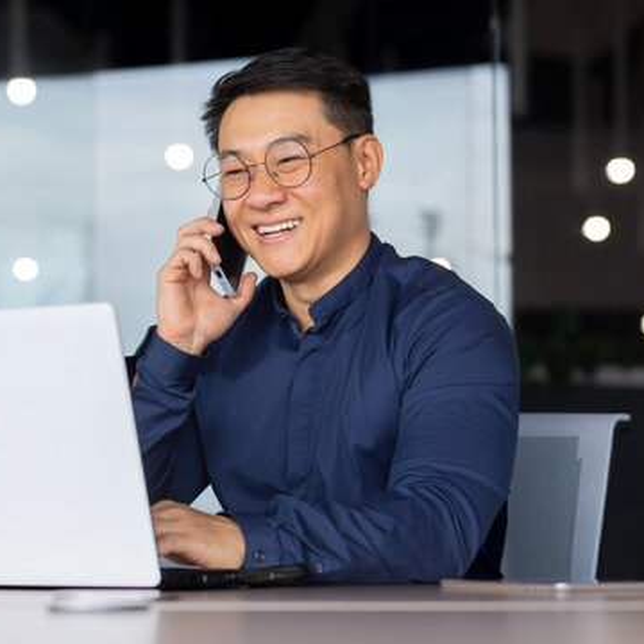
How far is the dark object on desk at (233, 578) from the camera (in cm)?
195.8
